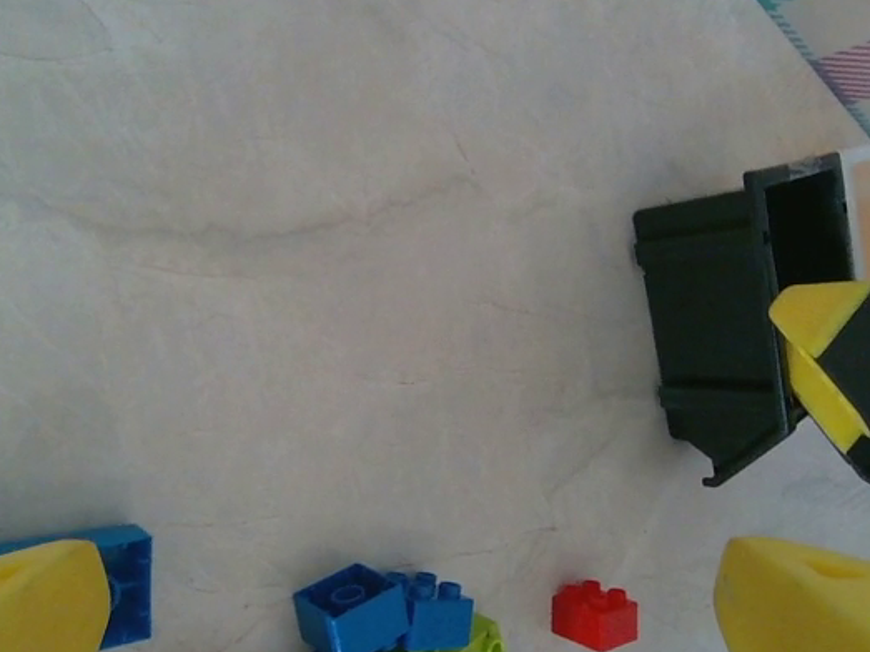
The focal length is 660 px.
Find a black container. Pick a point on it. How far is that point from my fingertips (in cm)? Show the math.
Where the fingertips would meet: pixel (410, 573), depth ≈ 9.3 cm
Black container: pixel (719, 256), depth ≈ 35.0 cm
Ahead = object depth - fingertip depth = 35.0 - 9.3 = 25.7 cm
Right of the fingertips ≈ 16.9 cm
Down from the fingertips ≈ -7.3 cm
Distance = √(ahead² + right² + down²) = √(25.7² + 16.9² + (-7.3)²) = 31.6 cm
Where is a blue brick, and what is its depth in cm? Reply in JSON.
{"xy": [353, 611], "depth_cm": 23.4}
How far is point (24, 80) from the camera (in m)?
0.20
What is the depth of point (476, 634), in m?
0.29
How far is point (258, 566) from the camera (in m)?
0.25
